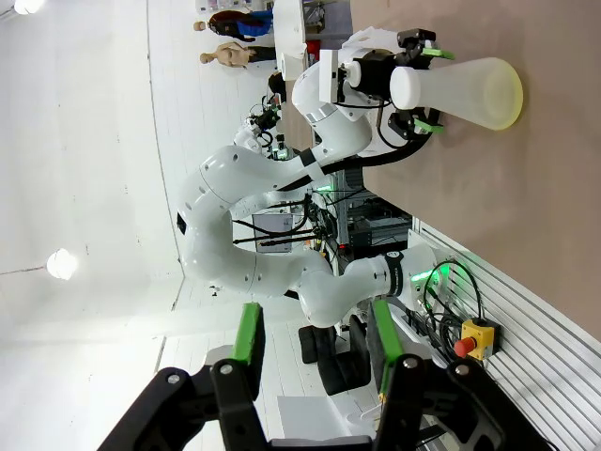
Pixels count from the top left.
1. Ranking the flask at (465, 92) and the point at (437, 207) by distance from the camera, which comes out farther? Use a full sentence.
When the flask at (465, 92) and the point at (437, 207) are compared by camera distance, the farther is the point at (437, 207).
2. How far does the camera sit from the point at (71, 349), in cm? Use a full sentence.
The estimated depth of the point at (71, 349) from the camera is 301.7 cm.
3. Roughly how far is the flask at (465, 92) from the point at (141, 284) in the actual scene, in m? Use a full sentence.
A string stretched from the flask at (465, 92) to the point at (141, 284) would measure 4.804 m.
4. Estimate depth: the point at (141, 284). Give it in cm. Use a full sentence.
From the viewpoint of this photo, the point at (141, 284) is 438.4 cm away.
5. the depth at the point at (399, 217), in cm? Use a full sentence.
Along the camera's viewing axis, the point at (399, 217) is 219.7 cm out.
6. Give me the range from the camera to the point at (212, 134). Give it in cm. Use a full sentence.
Seen from the camera, the point at (212, 134) lies at a depth of 408.7 cm.
